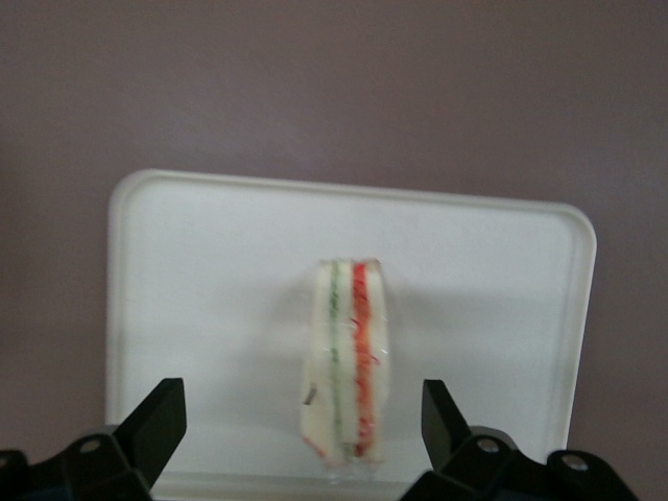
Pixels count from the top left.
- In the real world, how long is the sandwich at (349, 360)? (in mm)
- 147mm
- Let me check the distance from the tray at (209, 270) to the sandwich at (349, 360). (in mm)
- 132mm
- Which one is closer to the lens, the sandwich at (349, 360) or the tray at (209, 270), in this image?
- The sandwich
